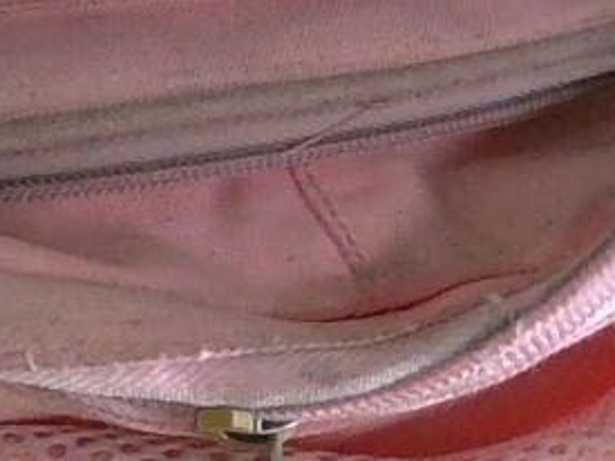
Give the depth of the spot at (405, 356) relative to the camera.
Approx. 0.118 metres.

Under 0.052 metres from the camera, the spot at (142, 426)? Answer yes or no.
No.

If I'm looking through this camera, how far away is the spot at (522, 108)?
Approx. 0.152 metres.

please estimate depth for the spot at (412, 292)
Approx. 0.141 metres.

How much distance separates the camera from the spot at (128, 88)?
Approx. 0.137 metres.

